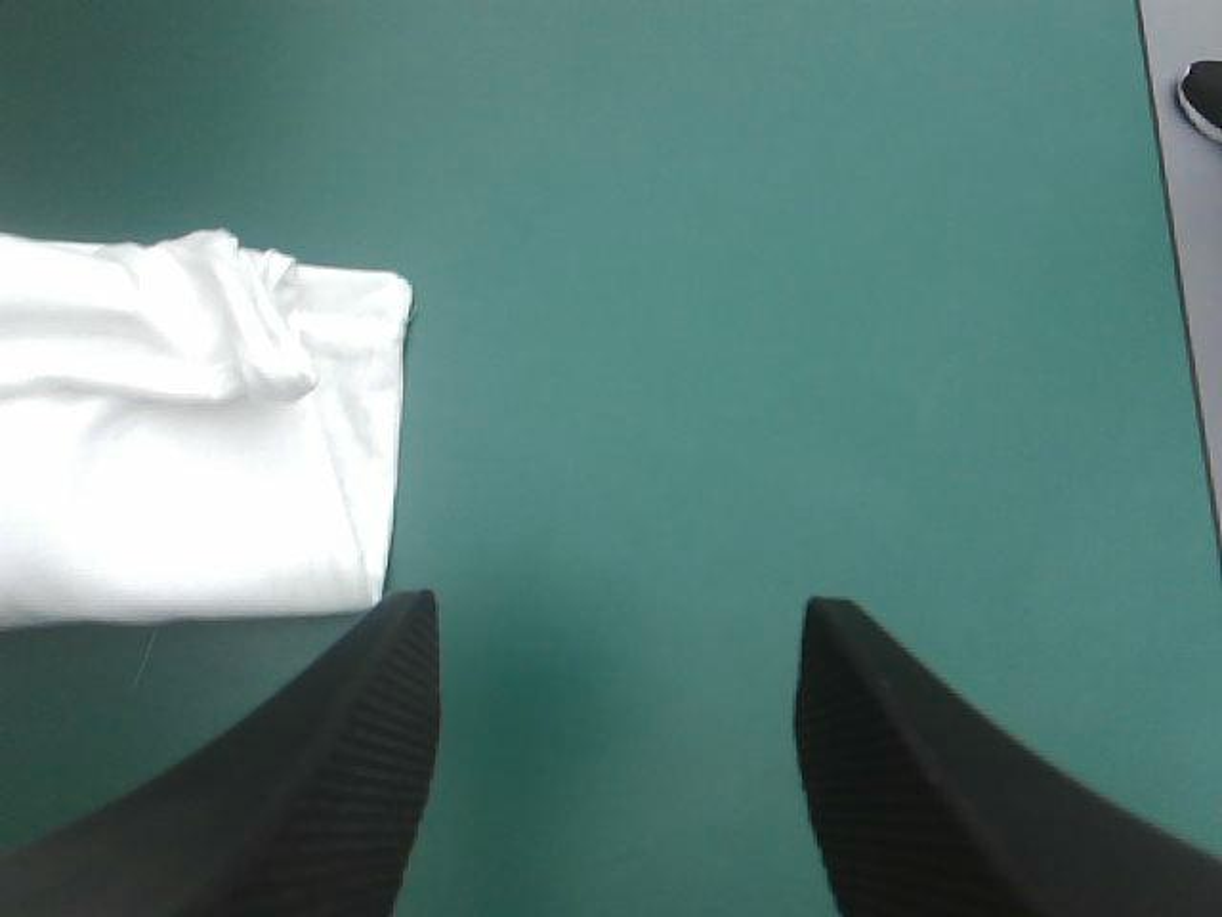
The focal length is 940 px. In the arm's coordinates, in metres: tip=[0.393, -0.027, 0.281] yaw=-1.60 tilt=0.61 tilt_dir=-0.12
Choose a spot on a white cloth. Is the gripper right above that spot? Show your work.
White cloth: pixel (201, 390)
Going straight down, the gripper lands at: (568, 655)
Gap right in the image ≈ -0.129 m
Gap up in the image ≈ 0.084 m
Image right, in the arm's axes = (cos(yaw), sin(yaw)) = (cos(-1.60), sin(-1.60)) = (-0.029, -1.000)
Image up, in the arm's axes = (-sin(yaw), cos(yaw)) = (1.000, -0.029)
Move = gap right · image right + gap up · image up = -0.129 · (-0.029, -1.000) + 0.084 · (1.000, -0.029) = (0.088, 0.127) m
New position = tip + move = (0.393, -0.027) + (0.088, 0.127) = (0.481, 0.100) m
Length of the move = √(0.088² + 0.127²) = 0.155 m
Lined up (within 0.02 m)? 0.155 ≥ 0.02, so no
